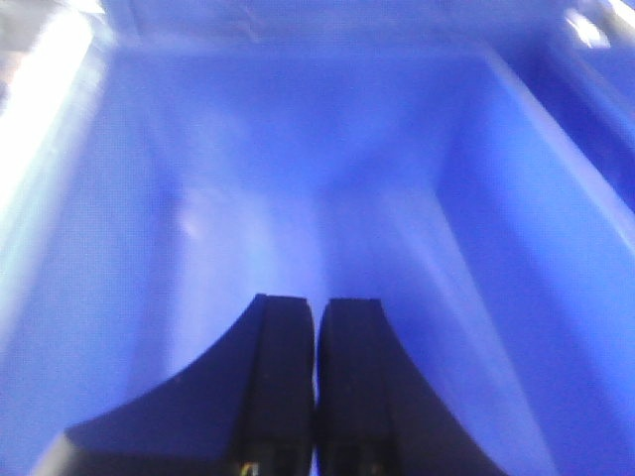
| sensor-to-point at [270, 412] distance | 0.08 m |
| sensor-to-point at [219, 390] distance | 0.08 m |
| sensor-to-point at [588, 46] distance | 0.49 m |
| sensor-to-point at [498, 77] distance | 0.42 m |
